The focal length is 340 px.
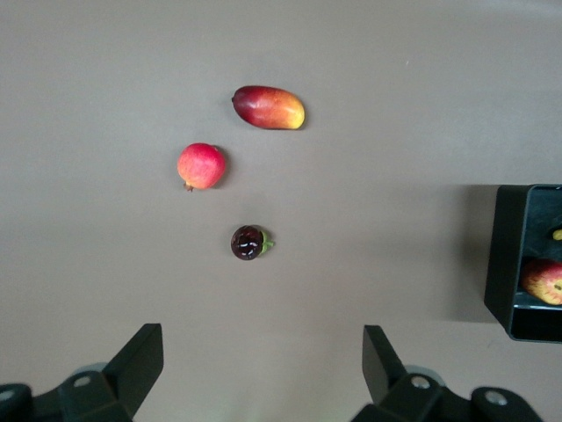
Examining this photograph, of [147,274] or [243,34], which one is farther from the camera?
[147,274]

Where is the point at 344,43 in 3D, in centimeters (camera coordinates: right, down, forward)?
(10.2, -28.7, 56.9)

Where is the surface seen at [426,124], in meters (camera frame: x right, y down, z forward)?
(0.242, -0.153, 0.576)

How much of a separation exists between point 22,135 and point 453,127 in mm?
803

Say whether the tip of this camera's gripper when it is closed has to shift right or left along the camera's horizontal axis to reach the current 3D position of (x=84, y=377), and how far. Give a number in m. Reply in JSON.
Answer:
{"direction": "left", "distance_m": 0.052}

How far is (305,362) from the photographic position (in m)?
0.676

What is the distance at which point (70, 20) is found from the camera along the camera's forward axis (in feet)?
2.010

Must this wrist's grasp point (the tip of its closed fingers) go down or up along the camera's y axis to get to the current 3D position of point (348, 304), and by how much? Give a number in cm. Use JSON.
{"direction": "down", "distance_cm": 10.8}

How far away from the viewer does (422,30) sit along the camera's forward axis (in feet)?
1.810

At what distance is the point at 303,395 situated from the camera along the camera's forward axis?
688 millimetres

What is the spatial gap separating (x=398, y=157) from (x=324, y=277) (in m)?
0.254

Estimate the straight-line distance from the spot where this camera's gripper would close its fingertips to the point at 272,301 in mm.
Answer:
509

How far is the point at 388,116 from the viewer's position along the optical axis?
0.581m

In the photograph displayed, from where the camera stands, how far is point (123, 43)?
609 mm

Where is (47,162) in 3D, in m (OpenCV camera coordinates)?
(-0.464, -0.103, 0.663)

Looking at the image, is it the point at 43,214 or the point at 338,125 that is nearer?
the point at 338,125

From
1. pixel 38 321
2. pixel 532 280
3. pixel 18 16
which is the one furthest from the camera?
pixel 38 321

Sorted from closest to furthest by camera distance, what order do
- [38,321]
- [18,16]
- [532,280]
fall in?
[532,280]
[18,16]
[38,321]

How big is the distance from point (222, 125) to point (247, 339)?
0.419 m

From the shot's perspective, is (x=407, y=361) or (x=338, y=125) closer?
(x=338, y=125)

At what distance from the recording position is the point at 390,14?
55.3 centimetres

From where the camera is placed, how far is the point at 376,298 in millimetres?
638

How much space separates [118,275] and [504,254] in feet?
2.325

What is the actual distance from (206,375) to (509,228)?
62.8cm

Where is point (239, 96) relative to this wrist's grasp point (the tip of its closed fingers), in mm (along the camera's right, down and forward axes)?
(-63, -256, 393)

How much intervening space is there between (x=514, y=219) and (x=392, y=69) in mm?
306

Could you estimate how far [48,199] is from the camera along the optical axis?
0.676m
